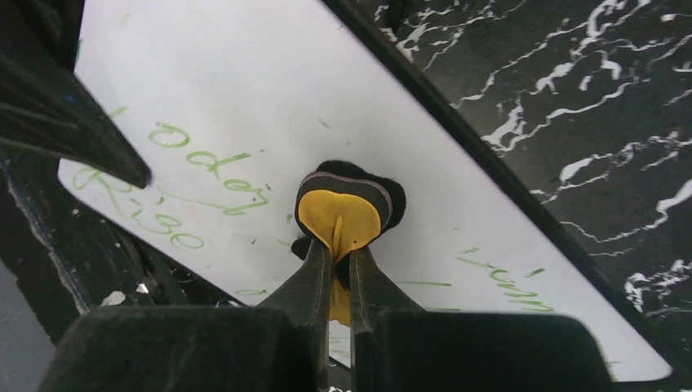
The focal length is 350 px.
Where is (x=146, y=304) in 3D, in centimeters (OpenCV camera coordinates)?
(-19.0, 9.9, 33.4)

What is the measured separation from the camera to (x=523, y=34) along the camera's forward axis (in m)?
0.265

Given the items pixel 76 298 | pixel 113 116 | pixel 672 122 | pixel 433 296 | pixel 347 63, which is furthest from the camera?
pixel 76 298

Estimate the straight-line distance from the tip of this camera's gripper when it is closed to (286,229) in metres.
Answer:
0.032

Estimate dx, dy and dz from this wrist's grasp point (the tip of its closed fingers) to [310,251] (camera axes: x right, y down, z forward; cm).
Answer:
(-0.5, 0.0, -2.6)

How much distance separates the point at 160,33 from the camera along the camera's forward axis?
11.5cm

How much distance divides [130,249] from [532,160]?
0.363 m

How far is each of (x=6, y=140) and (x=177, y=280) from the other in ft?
0.661

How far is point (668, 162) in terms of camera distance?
25.9cm

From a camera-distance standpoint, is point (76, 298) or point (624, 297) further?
point (76, 298)

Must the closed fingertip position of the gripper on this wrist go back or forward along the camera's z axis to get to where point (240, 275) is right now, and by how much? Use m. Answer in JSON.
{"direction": "forward", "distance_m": 0.072}

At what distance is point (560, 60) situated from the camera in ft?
0.864

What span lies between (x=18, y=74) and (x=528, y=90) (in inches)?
11.70

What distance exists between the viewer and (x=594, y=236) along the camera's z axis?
10.67 inches

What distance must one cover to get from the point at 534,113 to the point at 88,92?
28.1 cm

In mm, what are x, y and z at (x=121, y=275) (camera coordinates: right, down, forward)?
(-215, 73, 335)

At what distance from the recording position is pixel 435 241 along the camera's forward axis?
0.493 feet

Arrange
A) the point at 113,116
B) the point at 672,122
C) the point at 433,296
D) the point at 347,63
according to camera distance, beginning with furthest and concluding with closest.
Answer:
the point at 672,122, the point at 433,296, the point at 113,116, the point at 347,63

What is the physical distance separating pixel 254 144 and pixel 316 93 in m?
0.038

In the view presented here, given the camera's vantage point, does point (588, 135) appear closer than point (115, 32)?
No

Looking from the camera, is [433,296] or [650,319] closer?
[433,296]

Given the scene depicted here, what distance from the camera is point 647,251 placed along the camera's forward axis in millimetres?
267

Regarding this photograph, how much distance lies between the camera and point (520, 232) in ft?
0.442

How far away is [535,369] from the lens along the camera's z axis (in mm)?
31

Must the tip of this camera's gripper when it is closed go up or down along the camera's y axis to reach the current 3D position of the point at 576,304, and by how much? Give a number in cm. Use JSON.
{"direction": "down", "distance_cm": 2.8}

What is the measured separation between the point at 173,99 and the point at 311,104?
5.7 centimetres

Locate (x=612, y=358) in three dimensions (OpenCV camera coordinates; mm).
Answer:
(134, 80, 176)
